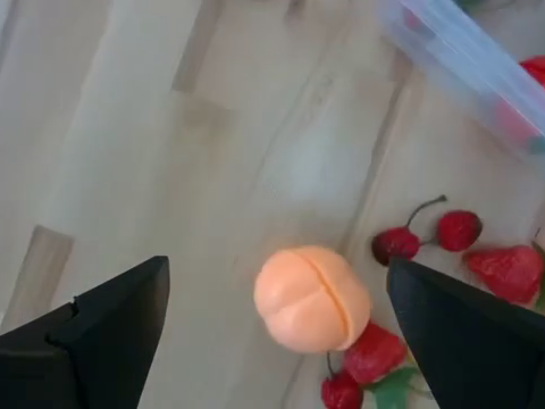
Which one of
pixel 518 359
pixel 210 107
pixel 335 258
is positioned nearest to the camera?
pixel 518 359

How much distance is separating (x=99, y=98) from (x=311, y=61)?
117 millimetres

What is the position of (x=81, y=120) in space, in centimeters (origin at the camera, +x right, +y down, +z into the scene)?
(-10.4, -4.5, 19.2)

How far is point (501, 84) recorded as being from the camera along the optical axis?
0.148 metres

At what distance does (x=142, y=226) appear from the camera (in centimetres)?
19.8

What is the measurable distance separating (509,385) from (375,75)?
175 millimetres

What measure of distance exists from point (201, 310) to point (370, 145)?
132 mm

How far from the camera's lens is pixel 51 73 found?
0.621 ft

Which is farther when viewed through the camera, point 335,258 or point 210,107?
point 210,107

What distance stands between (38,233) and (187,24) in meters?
0.140

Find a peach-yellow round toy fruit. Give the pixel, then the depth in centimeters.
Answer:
(312, 298), 16.5 centimeters

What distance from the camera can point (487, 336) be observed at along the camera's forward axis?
71mm

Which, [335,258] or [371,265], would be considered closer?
[335,258]

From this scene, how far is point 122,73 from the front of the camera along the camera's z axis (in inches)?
7.60

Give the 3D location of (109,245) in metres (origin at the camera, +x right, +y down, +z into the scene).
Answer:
(-0.090, 0.023, 0.196)

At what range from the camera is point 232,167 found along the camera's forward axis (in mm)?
201

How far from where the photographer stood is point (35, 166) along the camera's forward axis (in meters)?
0.190

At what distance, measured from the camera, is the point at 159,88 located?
19.5 centimetres
